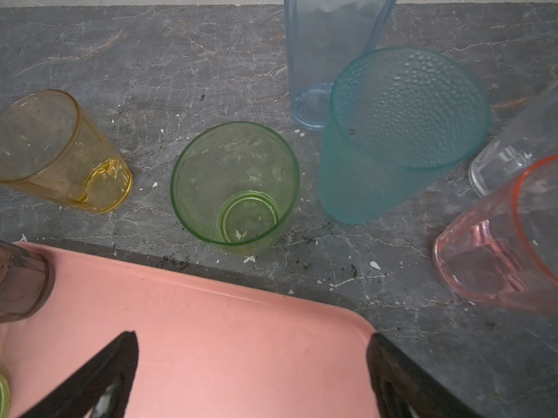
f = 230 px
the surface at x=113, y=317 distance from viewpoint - 20 centimeters
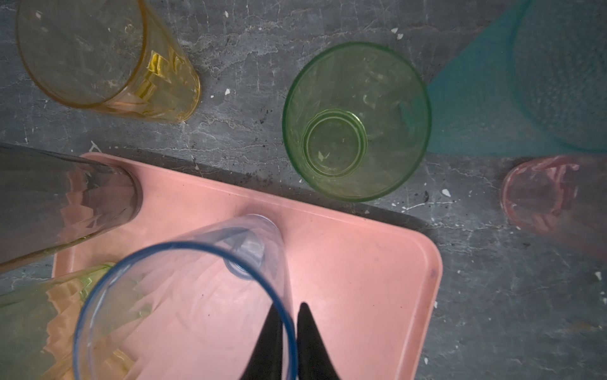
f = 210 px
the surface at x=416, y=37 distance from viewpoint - 20 centimeters
